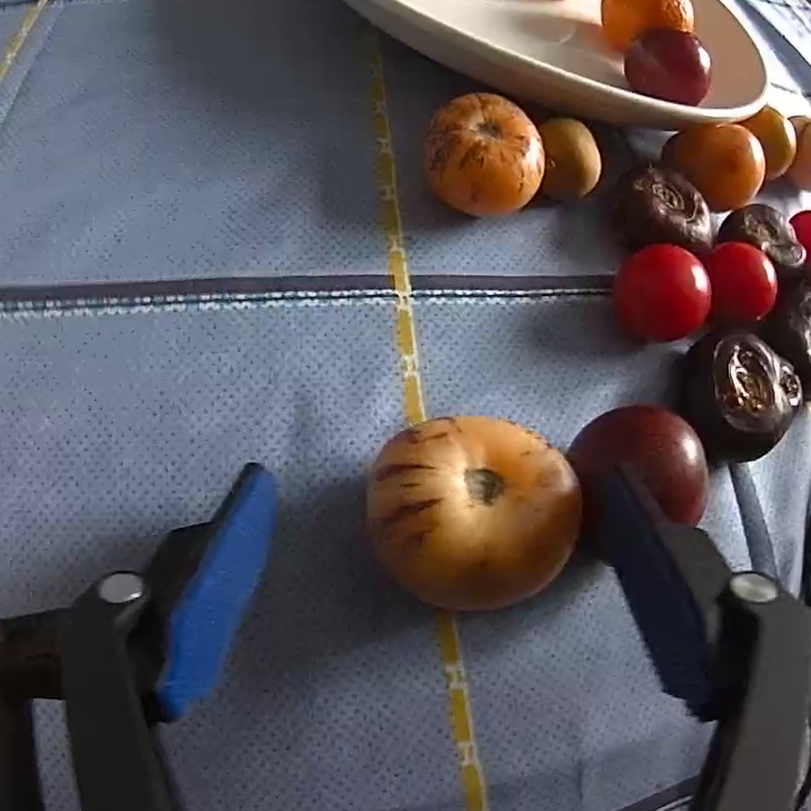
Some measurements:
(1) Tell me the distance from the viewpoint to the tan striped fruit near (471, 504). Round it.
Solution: Approximately 4 in.
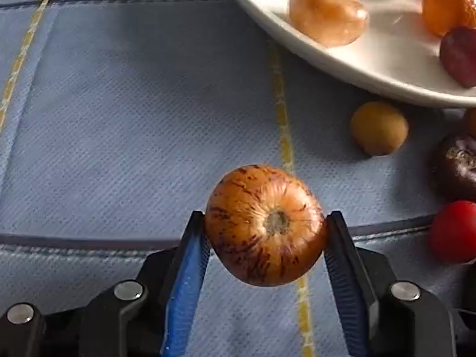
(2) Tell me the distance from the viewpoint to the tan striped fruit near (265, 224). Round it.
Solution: Approximately 4 in.
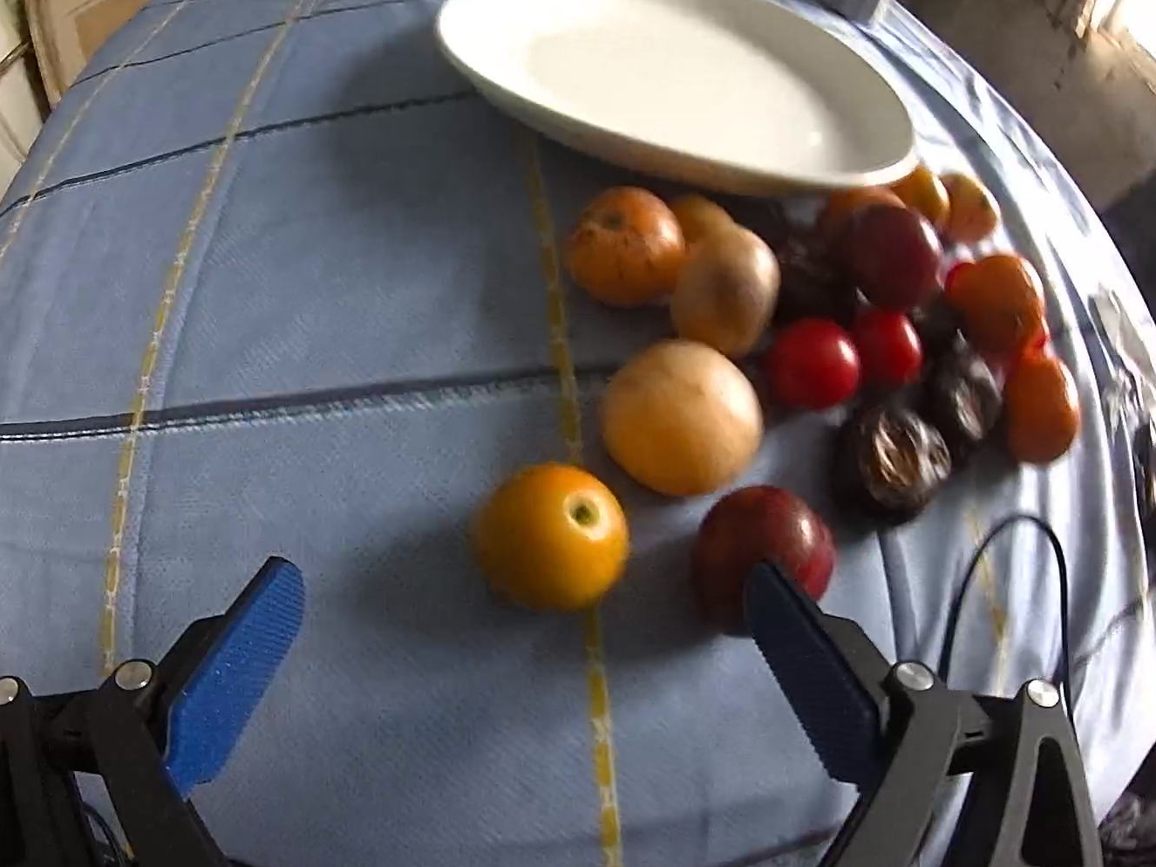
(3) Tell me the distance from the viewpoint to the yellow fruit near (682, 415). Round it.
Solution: Approximately 5 in.
